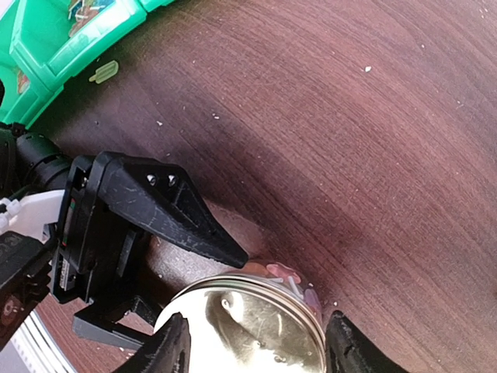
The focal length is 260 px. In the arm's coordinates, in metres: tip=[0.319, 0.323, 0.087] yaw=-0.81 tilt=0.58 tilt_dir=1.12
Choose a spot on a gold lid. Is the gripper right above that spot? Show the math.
Gold lid: at (247, 326)
Spot straight below the gripper: (260, 320)
Gap right in the image ~ -0.006 m
Gap up in the image ~ -0.004 m
Image right, in the arm's axes = (cos(yaw), sin(yaw)) = (cos(-0.81), sin(-0.81)) = (0.689, -0.724)
Image up, in the arm's axes = (-sin(yaw), cos(yaw)) = (0.724, 0.689)
Move = gap right * image right + gap up * image up = -0.006 * (0.689, -0.724) + (-0.004) * (0.724, 0.689) = (-0.007, 0.002) m
Goal = tip + move = (0.319, 0.323) + (-0.007, 0.002) = (0.312, 0.325) m
Distance to move = sqrt((-0.007)**2 + 0.002**2) = 0.007 m
Lined up (within 0.02 m)? 0.007 < 0.02, so yes
